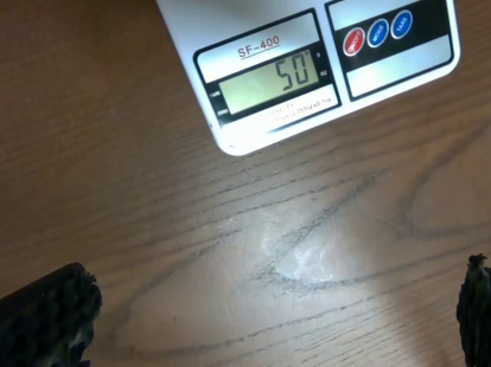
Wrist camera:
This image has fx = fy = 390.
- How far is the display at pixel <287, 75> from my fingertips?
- about 13.6cm
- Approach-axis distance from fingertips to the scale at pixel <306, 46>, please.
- about 13.8cm
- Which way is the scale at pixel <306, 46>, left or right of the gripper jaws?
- right
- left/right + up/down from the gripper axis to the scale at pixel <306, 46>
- right: 1.4cm and up: 3.4cm
